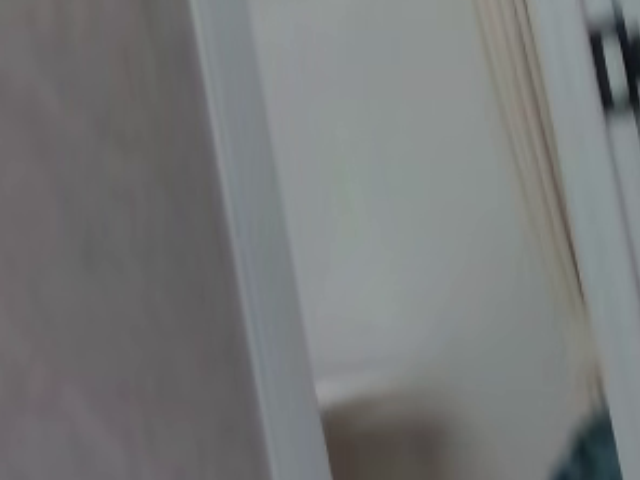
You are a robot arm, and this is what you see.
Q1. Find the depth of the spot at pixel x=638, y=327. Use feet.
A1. roughly 4.0 feet

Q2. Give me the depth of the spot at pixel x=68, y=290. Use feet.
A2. roughly 2.7 feet

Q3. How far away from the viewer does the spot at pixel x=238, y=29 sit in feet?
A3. roughly 3.3 feet

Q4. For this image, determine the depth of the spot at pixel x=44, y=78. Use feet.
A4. roughly 2.7 feet

